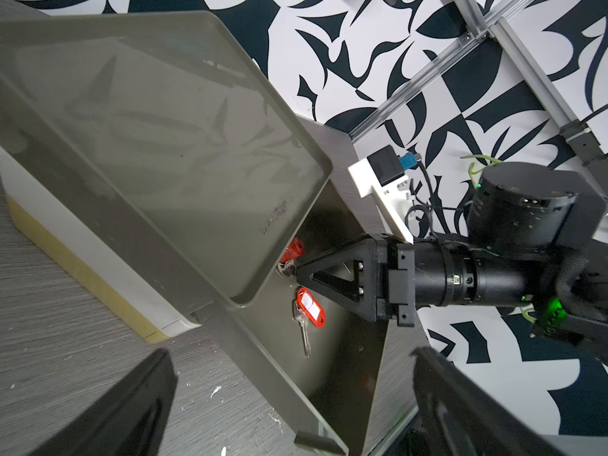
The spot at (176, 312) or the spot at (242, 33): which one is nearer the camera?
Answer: The spot at (176, 312).
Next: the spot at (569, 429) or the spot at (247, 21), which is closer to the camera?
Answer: The spot at (247, 21), by the look of it.
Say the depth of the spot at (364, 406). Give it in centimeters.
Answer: That's 22.7 centimeters.
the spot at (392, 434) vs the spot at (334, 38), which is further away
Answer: The spot at (334, 38) is more distant.
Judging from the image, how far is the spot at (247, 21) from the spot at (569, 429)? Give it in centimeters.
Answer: Somewhere around 105.6 centimeters.
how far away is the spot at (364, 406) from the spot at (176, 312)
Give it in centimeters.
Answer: They're about 17.5 centimeters apart.
